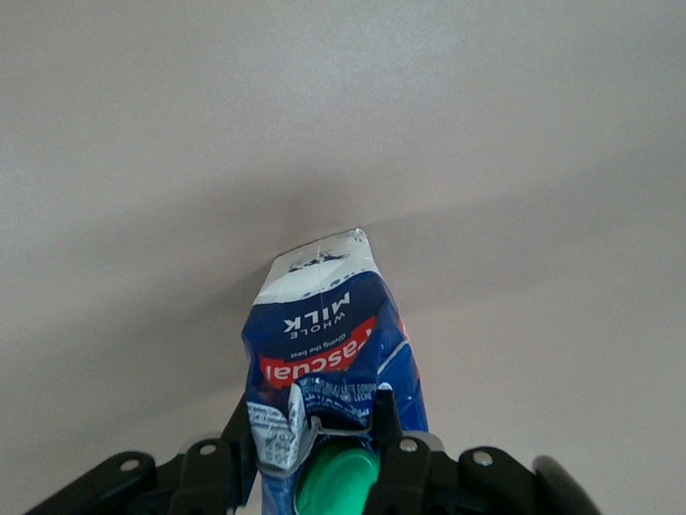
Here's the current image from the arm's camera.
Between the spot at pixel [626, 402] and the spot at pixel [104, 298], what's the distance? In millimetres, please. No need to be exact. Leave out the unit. 469
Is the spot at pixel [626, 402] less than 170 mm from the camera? No
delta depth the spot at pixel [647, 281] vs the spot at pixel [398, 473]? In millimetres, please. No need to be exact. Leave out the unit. 249
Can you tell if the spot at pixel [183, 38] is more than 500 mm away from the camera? No
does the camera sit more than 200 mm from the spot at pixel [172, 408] Yes
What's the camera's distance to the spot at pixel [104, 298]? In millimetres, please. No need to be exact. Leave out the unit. 315
